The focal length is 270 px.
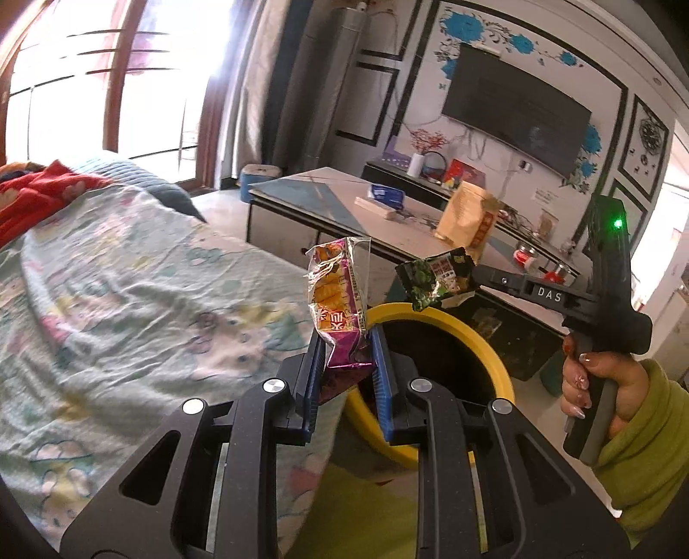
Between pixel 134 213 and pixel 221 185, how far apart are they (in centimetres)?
181.2

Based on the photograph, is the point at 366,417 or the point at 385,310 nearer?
the point at 366,417

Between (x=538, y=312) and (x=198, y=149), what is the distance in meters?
2.29

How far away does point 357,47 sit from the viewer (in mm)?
1661

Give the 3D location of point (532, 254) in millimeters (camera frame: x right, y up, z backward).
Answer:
(918, 95, -1056)

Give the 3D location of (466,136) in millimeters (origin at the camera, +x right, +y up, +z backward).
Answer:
(1033, 1172, -1859)

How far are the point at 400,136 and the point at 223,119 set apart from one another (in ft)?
4.95

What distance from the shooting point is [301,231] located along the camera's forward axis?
90.6 cm

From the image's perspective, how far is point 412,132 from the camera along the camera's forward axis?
6.638 feet

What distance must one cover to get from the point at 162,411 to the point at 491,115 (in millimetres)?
2439

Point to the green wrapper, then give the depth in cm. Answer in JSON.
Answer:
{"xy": [435, 280], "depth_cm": 25.2}

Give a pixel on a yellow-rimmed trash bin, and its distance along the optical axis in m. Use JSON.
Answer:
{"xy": [446, 358], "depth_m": 0.427}

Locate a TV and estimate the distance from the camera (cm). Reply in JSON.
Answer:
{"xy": [517, 108], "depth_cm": 149.6}

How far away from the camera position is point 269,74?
1405 mm

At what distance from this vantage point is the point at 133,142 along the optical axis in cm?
114.7

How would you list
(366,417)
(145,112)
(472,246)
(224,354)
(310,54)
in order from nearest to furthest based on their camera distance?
1. (224,354)
2. (366,417)
3. (472,246)
4. (145,112)
5. (310,54)

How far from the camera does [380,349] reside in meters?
0.10

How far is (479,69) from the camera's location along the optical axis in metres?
1.49

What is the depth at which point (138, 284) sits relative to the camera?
8.73 inches

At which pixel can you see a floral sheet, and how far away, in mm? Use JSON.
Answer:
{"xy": [129, 301], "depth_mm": 202}
